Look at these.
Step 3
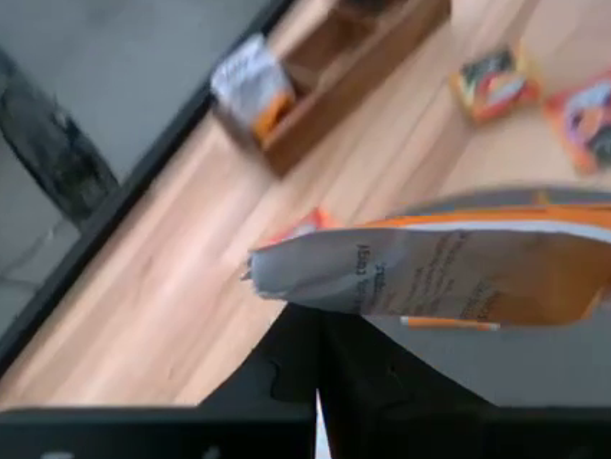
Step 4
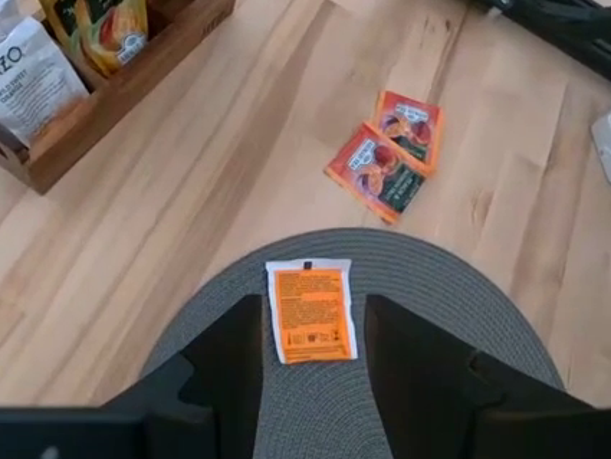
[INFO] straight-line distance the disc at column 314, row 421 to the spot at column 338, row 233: 5.8 inches
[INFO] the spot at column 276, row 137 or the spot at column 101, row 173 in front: the spot at column 101, row 173
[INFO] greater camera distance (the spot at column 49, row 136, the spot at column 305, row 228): the spot at column 305, row 228
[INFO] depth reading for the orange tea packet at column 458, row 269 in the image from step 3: 3.4 inches
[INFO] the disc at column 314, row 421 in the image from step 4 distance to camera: 13.3 inches
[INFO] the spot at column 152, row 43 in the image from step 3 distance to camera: 88.6 inches
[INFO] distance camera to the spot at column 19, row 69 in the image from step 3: 100.9 inches
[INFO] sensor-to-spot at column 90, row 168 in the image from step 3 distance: 53.8 inches
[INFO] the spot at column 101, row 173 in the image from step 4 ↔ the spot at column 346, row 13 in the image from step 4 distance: 11.5 inches
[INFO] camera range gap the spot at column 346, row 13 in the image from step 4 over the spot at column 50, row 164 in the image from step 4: 6.4 inches
